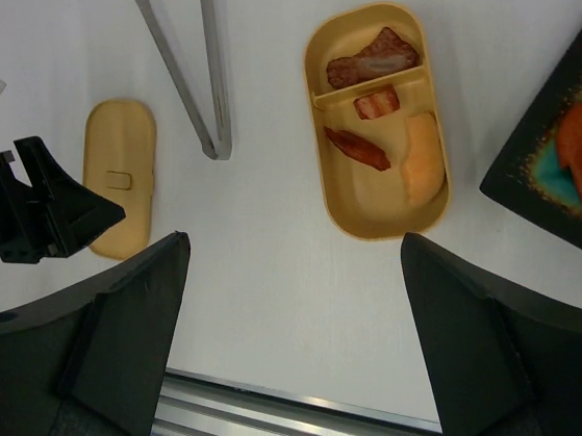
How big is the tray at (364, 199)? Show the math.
Real size ≈ 19.0 cm
Edge pixels: (357, 8), (395, 237)
Apparent size = √((395 - 357)² + (237 - 8)²) = 232 px
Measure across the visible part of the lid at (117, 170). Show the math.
Real size ≈ 18.7 cm
Edge pixels: (113, 257), (122, 99)
Apparent size = √((122 - 113)² + (257 - 99)²) = 158 px
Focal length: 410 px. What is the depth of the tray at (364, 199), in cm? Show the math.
Distance from the camera = focal length × real size / apparent size = 410 × 19.0 / 232 = 33.6 cm
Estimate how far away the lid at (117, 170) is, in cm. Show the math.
Distance from the camera = focal length × real size / apparent size = 410 × 18.7 / 158 = 48.5 cm
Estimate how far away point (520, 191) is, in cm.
30.4
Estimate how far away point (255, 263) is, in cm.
41.7
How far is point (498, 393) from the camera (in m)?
0.080
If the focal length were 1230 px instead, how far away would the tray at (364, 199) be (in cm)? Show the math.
Distance from the camera = focal length × real size / apparent size = 1230 × 19.0 / 232 = 100.7 cm
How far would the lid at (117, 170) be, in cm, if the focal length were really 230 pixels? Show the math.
Distance from the camera = focal length × real size / apparent size = 230 × 18.7 / 158 = 27.2 cm
